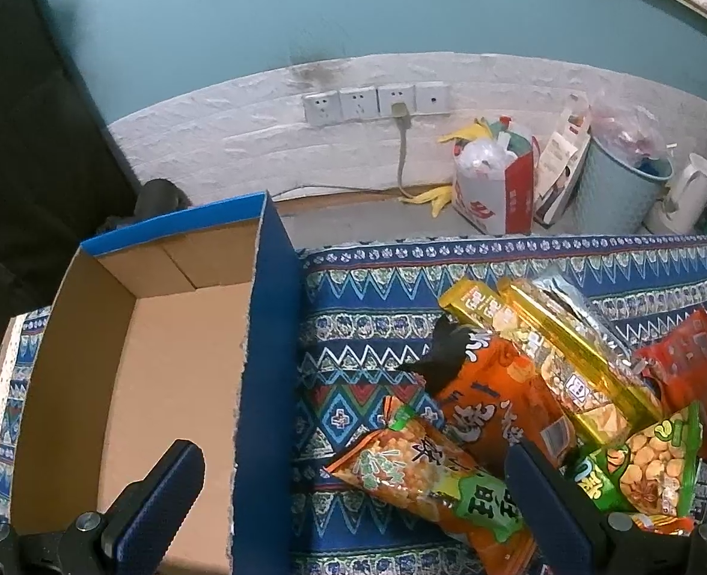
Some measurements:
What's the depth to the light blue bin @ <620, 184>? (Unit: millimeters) 669 mm
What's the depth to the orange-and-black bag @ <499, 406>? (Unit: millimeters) 241 mm
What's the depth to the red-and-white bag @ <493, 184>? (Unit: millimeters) 695 mm
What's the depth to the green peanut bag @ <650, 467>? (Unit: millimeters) 153 mm
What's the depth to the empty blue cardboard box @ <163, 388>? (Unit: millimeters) 322 mm
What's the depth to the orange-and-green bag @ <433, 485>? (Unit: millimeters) 208 mm
